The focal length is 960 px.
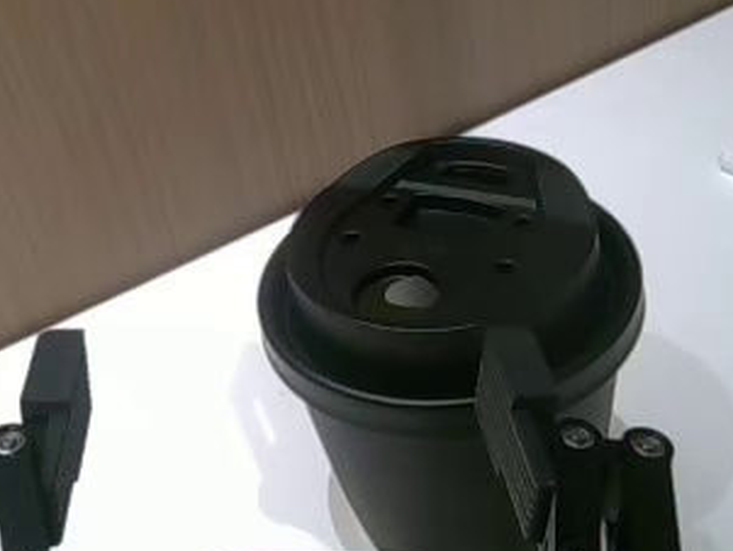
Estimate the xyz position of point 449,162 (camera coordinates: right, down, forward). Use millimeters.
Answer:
(21, -29, 246)

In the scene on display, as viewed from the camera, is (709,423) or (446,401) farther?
(709,423)

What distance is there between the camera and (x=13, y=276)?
37.2 centimetres

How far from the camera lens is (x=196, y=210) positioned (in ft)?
1.344

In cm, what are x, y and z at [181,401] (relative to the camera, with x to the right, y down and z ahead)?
(-7.0, 4.6, 36.3)

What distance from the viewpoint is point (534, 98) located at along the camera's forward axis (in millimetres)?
506

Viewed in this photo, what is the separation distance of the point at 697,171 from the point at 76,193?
281 mm

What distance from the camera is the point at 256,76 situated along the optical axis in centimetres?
39.5

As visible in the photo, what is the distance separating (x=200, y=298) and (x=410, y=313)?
0.223 m

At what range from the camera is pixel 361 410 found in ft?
0.657

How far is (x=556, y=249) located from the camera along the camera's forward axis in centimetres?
21.5

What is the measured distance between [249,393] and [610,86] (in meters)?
0.280

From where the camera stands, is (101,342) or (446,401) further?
(101,342)

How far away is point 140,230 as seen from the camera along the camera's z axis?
1.304ft

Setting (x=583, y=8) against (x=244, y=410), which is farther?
(x=583, y=8)

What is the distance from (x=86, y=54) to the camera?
1.130 ft

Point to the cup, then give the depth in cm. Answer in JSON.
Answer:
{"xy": [446, 303], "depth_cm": 20.4}

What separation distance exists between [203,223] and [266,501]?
140 millimetres
